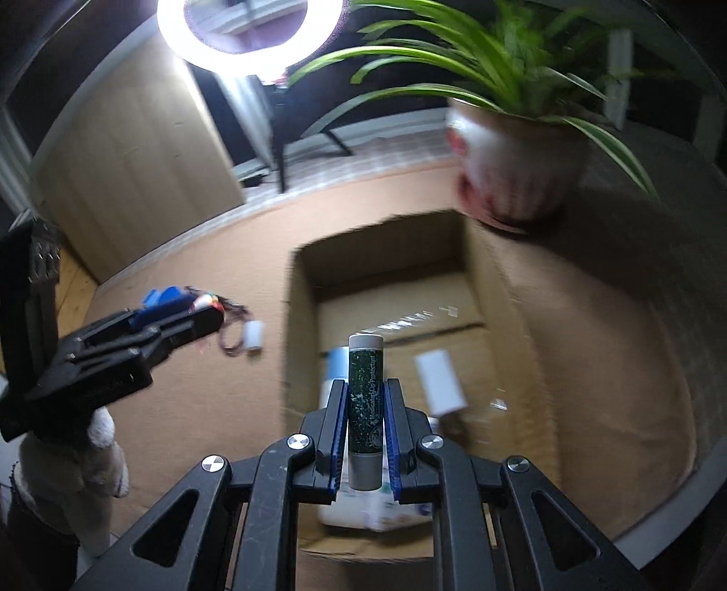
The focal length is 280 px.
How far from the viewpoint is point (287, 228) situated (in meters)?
0.380

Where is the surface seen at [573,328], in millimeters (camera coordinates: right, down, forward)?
(199, 13, 215)

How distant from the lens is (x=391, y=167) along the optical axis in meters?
0.409

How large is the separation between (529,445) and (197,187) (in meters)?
0.602

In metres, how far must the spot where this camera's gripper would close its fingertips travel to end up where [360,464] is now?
0.035

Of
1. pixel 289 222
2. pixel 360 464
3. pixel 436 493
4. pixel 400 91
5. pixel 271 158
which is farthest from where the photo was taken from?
pixel 271 158

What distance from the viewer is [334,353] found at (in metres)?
0.232

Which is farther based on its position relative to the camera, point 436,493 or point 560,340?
point 560,340

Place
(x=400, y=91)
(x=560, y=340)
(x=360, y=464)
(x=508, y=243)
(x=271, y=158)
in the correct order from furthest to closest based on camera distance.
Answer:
(x=271, y=158)
(x=508, y=243)
(x=560, y=340)
(x=400, y=91)
(x=360, y=464)

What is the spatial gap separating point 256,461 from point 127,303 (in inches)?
22.93

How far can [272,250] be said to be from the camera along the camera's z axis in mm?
363

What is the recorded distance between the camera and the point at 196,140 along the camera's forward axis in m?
0.351

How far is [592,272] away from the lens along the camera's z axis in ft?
0.767

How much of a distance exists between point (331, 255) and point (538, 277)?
21.3 centimetres

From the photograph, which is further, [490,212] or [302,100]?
[302,100]

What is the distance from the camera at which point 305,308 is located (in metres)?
0.258

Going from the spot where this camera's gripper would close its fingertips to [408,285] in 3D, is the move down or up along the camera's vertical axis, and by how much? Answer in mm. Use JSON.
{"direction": "up", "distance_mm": 65}

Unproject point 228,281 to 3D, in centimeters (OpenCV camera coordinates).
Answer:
(-19.0, -4.6, 35.7)

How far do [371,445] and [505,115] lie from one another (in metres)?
0.248

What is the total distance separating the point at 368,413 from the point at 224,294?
0.312 meters

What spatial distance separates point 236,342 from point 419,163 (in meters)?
0.372

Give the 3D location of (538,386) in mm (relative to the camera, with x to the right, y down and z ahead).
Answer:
(111, 46, 151)

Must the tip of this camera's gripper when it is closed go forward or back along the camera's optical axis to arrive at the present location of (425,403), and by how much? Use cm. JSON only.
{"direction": "forward", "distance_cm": 8.8}

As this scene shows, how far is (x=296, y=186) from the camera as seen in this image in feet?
1.454

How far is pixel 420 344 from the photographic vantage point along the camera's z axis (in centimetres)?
24.3

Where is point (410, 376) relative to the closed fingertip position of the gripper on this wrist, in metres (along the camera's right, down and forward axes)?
(0.038, 0.016, 0.102)
